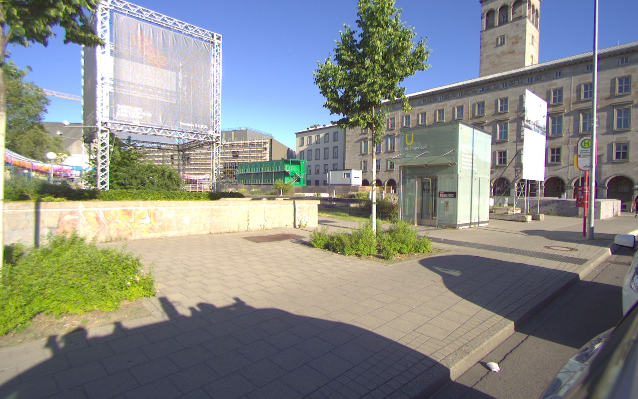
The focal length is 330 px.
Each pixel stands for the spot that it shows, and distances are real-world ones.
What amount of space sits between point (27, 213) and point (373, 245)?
23.9 feet

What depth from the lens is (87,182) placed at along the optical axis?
15493 millimetres

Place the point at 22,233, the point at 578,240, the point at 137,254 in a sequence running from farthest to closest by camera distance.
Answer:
1. the point at 578,240
2. the point at 22,233
3. the point at 137,254

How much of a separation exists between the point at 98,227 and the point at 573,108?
57.9m

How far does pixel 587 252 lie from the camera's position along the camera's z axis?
8290 millimetres

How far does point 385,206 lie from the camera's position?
19676 millimetres

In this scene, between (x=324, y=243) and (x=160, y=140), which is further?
(x=160, y=140)

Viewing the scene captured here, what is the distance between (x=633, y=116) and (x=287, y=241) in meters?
53.9

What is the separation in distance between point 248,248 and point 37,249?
3.68 meters

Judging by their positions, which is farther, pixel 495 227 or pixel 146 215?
pixel 495 227

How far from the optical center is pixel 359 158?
7546 cm

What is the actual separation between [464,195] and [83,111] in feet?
60.4

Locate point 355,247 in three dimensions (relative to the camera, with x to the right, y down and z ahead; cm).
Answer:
(89, 109, 725)

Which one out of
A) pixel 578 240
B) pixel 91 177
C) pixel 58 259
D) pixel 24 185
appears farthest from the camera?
pixel 91 177

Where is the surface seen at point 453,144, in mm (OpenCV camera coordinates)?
(5663, -2023, 13431)

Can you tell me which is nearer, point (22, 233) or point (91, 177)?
point (22, 233)

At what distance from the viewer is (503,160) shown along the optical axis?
2194 inches

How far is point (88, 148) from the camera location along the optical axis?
17.2m

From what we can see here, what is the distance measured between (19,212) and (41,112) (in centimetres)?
7420

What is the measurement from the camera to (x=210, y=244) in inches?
305

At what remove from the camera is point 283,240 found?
864cm

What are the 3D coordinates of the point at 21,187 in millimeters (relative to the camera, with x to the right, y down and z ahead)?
(-9679, -265, 10878)

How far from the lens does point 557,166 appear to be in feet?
156
